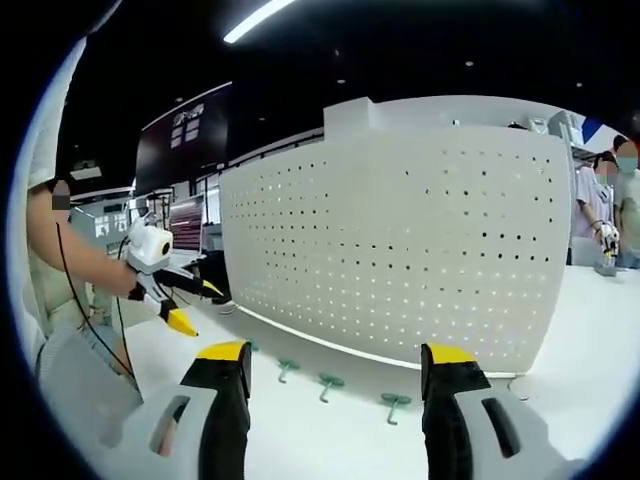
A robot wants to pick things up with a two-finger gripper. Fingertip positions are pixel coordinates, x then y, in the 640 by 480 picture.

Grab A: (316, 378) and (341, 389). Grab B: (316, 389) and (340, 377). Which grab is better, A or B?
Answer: B

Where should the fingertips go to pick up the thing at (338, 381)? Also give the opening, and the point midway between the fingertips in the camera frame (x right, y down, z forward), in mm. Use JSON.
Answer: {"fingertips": [[308, 387], [350, 374]], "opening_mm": 71, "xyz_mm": [-3, 212, 283]}

